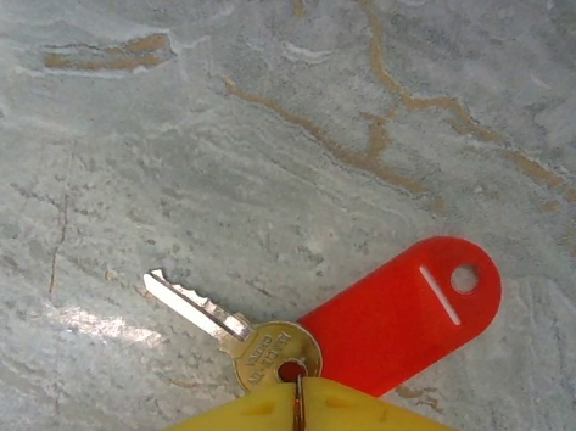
Compared with the small brass-coloured key at column 264, row 351, is the red-tagged key at column 413, row 309 further right or left in the photo?
=> right
width of the red-tagged key at column 413, row 309 more than 2.1 inches? Return a boolean.
=> false
